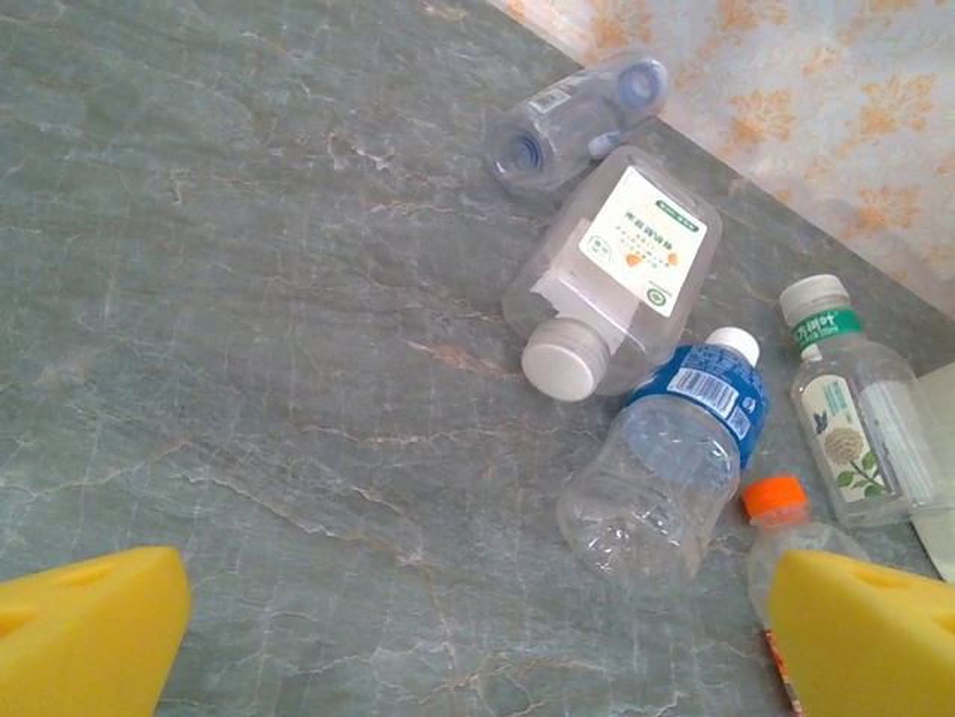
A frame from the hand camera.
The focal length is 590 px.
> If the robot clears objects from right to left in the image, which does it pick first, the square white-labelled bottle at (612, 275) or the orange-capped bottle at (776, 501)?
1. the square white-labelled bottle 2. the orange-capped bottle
2.
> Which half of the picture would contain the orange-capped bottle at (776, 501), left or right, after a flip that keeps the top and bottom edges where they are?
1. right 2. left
2.
